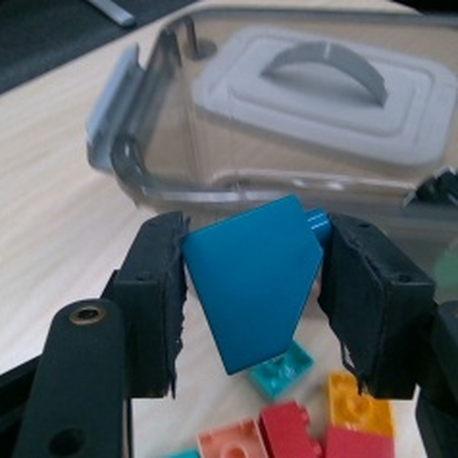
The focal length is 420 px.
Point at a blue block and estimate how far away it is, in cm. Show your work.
Location: (251, 256)
Edge pixels: (204, 306), (321, 262)
Apparent span = sqrt((321 - 204)^2 + (306 - 262)^2) = 125 px
Actual span: about 2.8 cm
Distance = focal length * actual span / apparent span = 420 * 2.8 / 125 = 9.4 cm
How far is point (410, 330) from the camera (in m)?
0.073
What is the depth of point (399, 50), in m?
0.273
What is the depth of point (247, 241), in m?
0.095
